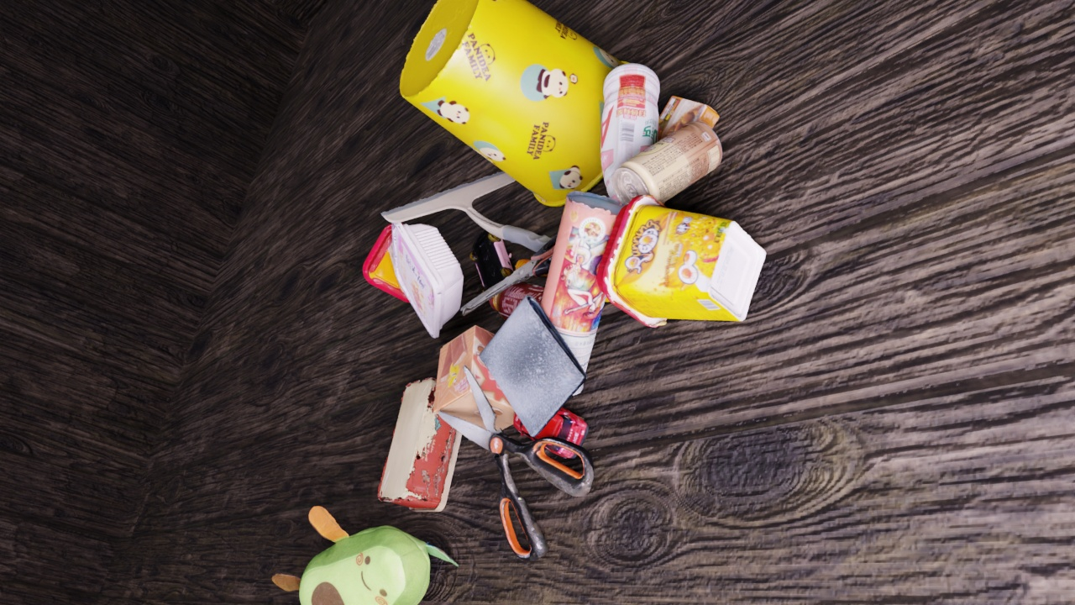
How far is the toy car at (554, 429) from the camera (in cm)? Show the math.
Edge pixels: (513, 419), (575, 455)
True size ≈ 8.0 cm
Size in pixels = √((575 - 513)² + (455 - 419)²) = 72 px
Focal length ≈ 770 px
Distance from the camera = focal length × true size / size in pixels = 770 × 8.0 / 72 = 85.6 cm
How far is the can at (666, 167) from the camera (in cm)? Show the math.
Edge pixels: (618, 199), (717, 136)
True size ≈ 12.5 cm
Size in pixels = √((717 - 618)² + (199 - 136)²) = 117 px
Distance from the camera = focal length × true size / size in pixels = 770 × 12.5 / 117 = 82.3 cm
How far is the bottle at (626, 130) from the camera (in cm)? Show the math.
Edge pixels: (621, 65), (617, 198)
True size ≈ 15.4 cm
Size in pixels = √((621 - 617)² + (198 - 65)²) = 133 px
Distance from the camera = focal length × true size / size in pixels = 770 × 15.4 / 133 = 89.2 cm
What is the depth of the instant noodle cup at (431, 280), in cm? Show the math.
Edge pixels: (393, 223), (451, 318)
True size ≈ 16.7 cm
Size in pixels = √((451 - 393)² + (318 - 223)²) = 111 px
Distance from the camera = focal length × true size / size in pixels = 770 × 16.7 / 111 = 115.8 cm
